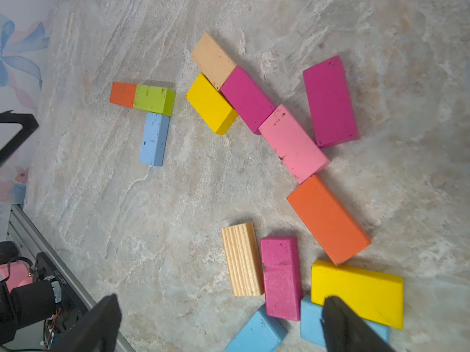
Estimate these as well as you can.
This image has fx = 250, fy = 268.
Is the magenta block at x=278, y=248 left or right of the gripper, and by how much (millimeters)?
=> The left/right displacement of the magenta block at x=278, y=248 relative to the tool tip is 44 millimeters to the right.
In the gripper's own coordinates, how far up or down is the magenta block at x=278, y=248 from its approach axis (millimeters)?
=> In the gripper frame, the vertical correction needed to align with the magenta block at x=278, y=248 is 61 millimeters down.
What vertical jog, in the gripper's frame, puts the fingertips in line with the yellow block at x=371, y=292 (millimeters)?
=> The TCP, moving up or down in the tool frame to center on the yellow block at x=371, y=292, needs to go 59 millimeters down.
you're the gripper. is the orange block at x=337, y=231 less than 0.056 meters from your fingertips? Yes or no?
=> No.
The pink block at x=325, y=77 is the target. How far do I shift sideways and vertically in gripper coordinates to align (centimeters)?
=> To center the pink block at x=325, y=77 on the tool axis, the gripper moves 8 centimeters to the right and 6 centimeters up.
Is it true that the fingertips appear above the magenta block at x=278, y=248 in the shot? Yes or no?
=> No.
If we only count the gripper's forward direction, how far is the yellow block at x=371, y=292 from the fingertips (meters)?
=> The along-axis distance from the fingertips to the yellow block at x=371, y=292 works out to 0.05 meters.
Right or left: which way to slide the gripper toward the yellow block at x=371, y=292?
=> In this image, the yellow block at x=371, y=292 sits on the gripper's right.
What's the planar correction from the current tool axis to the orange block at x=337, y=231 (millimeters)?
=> To center the orange block at x=337, y=231 on the tool axis, the gripper moves 82 millimeters to the right and 32 millimeters down.
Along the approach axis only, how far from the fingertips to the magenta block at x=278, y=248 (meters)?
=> Counting only the direction the gripper points, the magenta block at x=278, y=248 is ahead of the jaw tips by 0.10 meters.
